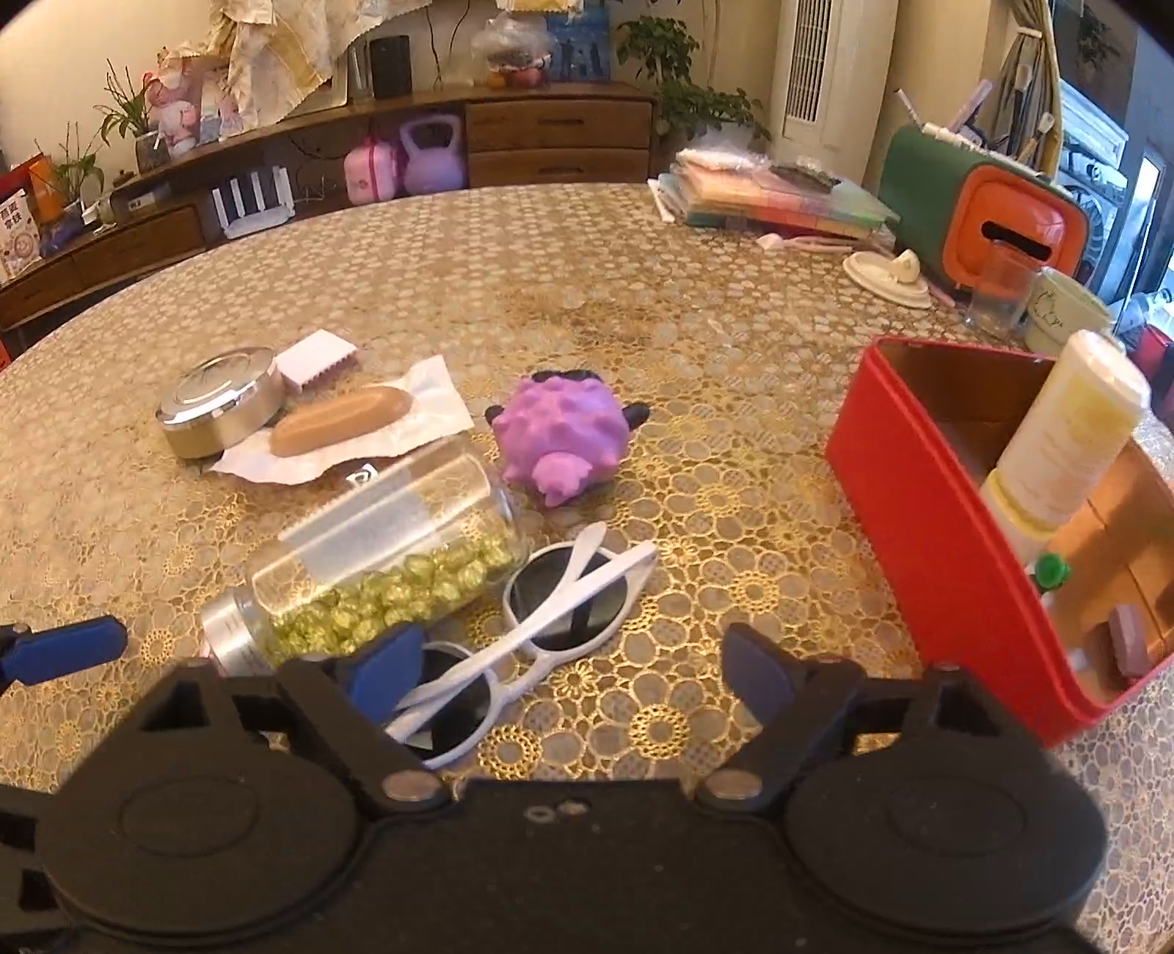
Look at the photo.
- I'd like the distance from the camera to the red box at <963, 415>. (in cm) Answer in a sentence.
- The red box at <963, 415> sits about 24.5cm away.
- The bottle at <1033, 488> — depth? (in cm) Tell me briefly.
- About 16.3cm.
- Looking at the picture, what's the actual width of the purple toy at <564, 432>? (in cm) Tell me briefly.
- Roughly 4.8cm.
